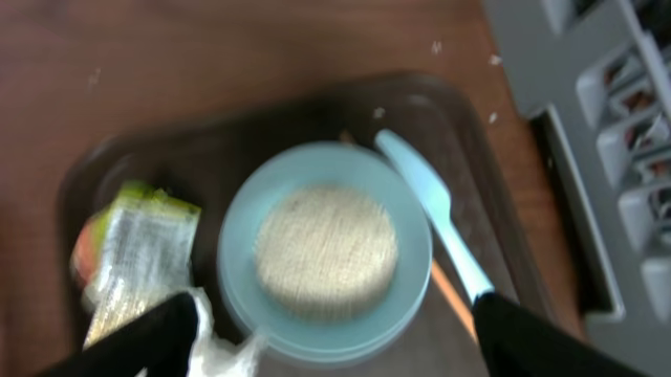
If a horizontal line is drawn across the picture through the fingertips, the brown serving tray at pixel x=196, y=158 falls above it.
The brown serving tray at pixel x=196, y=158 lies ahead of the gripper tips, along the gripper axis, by 15.8 centimetres.
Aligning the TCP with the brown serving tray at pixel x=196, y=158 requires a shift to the left.
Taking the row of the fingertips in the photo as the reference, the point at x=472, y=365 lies below it.
